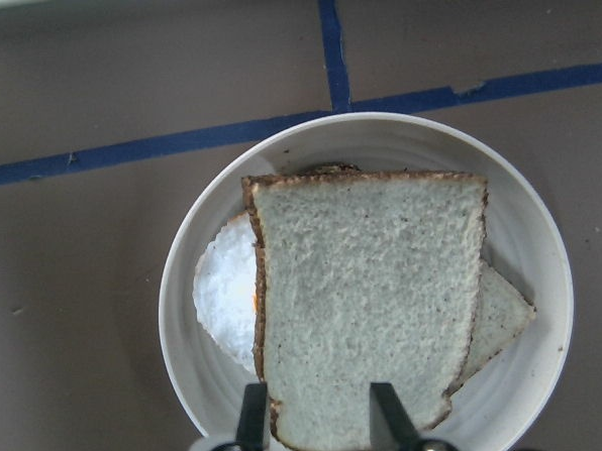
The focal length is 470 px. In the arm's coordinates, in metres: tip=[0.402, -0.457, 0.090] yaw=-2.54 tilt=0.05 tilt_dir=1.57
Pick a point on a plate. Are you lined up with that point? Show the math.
Plate: pixel (502, 399)
Going straight down, the gripper lands at: (314, 355)
Error right in the picture ≈ 0.100 m
Error up in the picture ≈ -0.037 m
Picture right, in the arm's axes = (cos(yaw), sin(yaw)) = (cos(-2.54), sin(-2.54)) = (-0.824, -0.566)
Picture up, in the arm's axes = (-sin(yaw), cos(yaw)) = (0.566, -0.824)
Move = error right × picture right + error up × picture up = 0.100 × (-0.824, -0.566) + (-0.037) × (0.566, -0.824) = (-0.103, -0.026) m
Goal = tip + move = (0.402, -0.457) + (-0.103, -0.026) = (0.299, -0.483) m
Distance to move = √((-0.103)² + (-0.026)²) = 0.106 m
Lined up (within 0.02 m)? 0.106 ≥ 0.02, so no
